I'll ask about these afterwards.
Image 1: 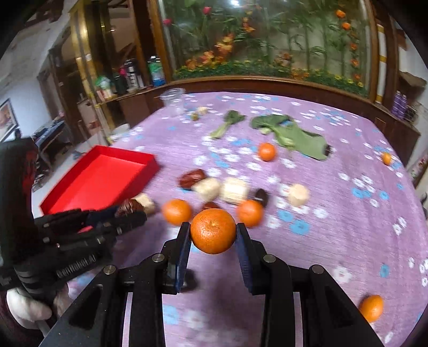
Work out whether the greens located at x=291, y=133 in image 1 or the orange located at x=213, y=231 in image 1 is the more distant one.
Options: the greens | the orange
the greens
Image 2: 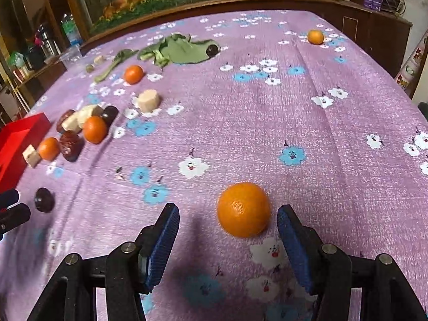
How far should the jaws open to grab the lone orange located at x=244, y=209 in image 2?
33 mm
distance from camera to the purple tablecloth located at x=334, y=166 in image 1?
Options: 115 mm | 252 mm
252 mm
